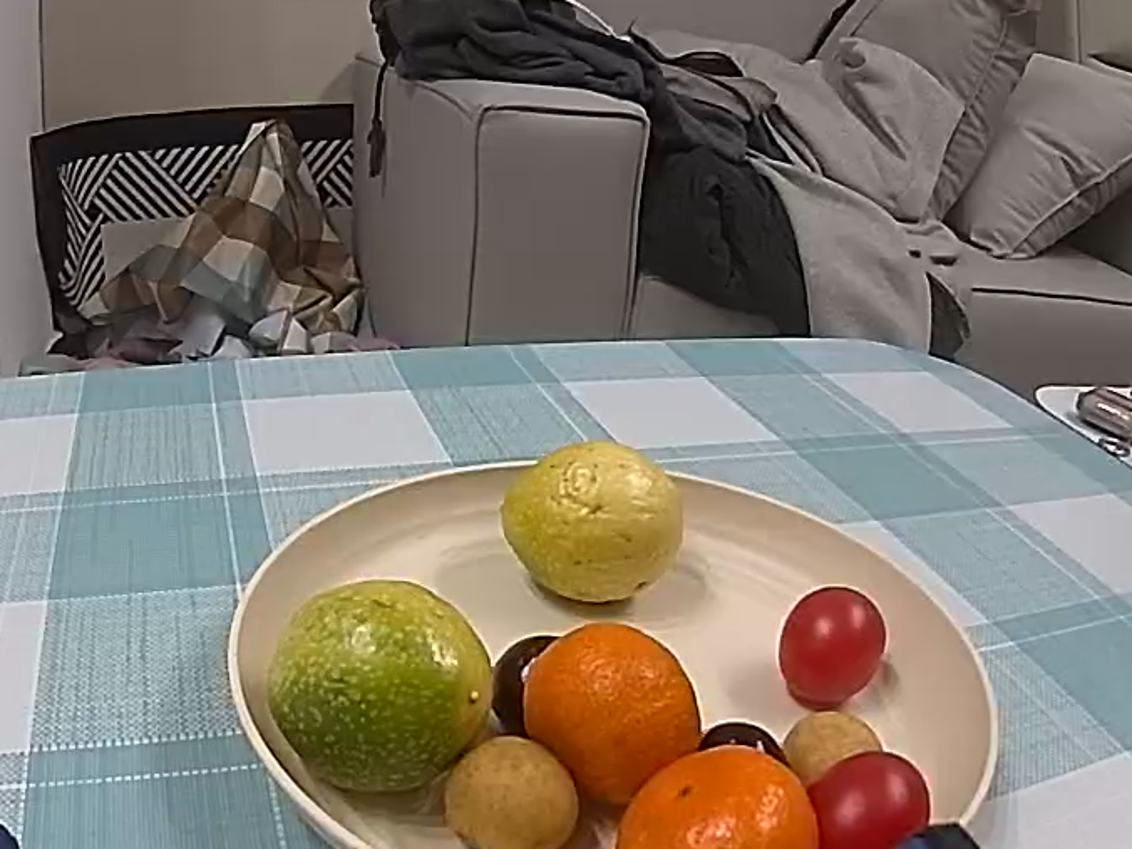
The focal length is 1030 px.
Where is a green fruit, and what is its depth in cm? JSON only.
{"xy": [379, 685], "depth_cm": 21.2}
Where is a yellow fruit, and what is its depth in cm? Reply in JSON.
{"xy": [591, 523], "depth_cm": 28.6}
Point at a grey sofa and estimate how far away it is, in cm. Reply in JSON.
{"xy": [506, 206], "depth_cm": 98.0}
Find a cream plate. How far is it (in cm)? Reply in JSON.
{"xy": [940, 674], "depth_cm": 25.9}
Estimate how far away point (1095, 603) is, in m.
0.330
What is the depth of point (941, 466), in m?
0.427
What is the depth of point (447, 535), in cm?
32.8
